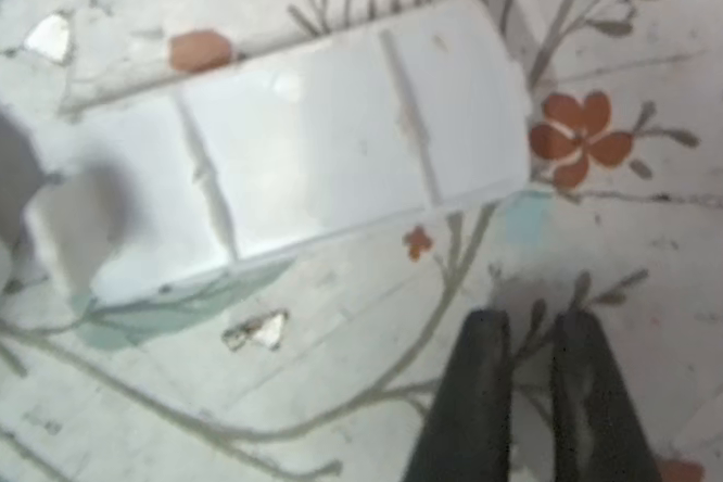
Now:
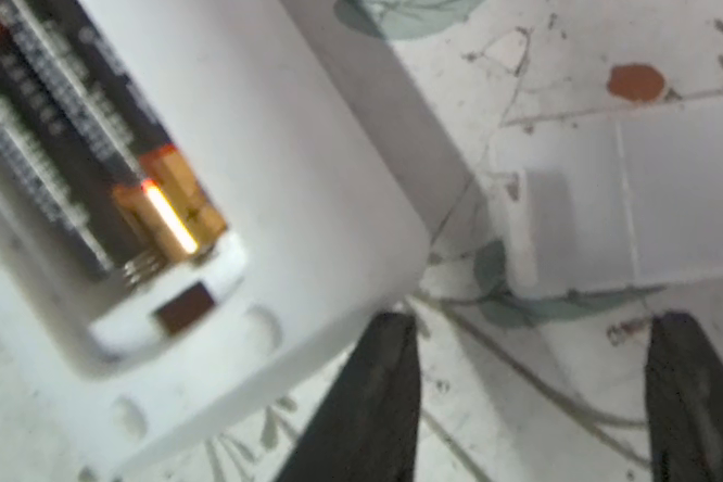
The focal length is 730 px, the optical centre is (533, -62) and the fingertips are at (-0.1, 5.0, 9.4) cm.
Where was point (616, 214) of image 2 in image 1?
[195, 200]
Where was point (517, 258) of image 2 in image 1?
[94, 268]
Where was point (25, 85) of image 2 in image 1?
out of view
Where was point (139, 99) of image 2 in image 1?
out of view
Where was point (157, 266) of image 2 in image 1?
out of view
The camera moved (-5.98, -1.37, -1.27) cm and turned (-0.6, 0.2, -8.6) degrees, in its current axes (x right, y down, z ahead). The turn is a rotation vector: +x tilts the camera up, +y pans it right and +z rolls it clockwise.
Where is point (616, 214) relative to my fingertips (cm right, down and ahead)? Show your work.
Same point in image 1: (195, 200)
Lens distortion: small
With the camera's turn undone = (195, 200) rotated by (0.6, -0.2, 8.6) degrees = (158, 138)
Parallax in x = 158 - 616 = -458 px
Pixels from centre = 158 - 533 = -375 px
Depth = (focal length * move right - pixels from centre * move ahead) / parallax = (730 * (-5.98) - (-375) * (-1.27)) / (-458) = (-4365.4 - 476.25) / (-458) = -4841.65 / (-458) = 10.6 cm
Right of the camera ~ 1.2 cm
Down from the camera ~ 3.8 cm
Offset = (right, down, depth) - fingertips = (1.2, 3.8, 10.6) - (-0.1, 5.0, 9.4) = (1.3, -1.2, 1.2) cm
Would the fingertips close on that exact spot? no
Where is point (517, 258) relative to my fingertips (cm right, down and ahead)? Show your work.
Same point in image 1: (94, 268)
Lens distortion: small
With the camera's turn undone = (94, 268) rotated by (0.6, -0.2, 8.6) degrees = (49, 190)
Parallax in x = 49 - 517 = -468 px
Pixels from centre = 49 - 533 = -484 px
Depth = (focal length * move right - pixels from centre * move ahead) / parallax = (730 * (-5.98) - (-484) * (-1.27)) / (-468) = (-4365.4 - 614.68) / (-468) = -4980.08 / (-468) = 10.6 cm
Right of the camera ~ -0.2 cm
Down from the camera ~ 4.4 cm
Offset = (right, down, depth) - fingertips = (-0.2, 4.4, 10.6) - (-0.1, 5.0, 9.4) = (-0.1, -0.6, 1.2) cm
Would the fingertips close on that exact spot? maybe
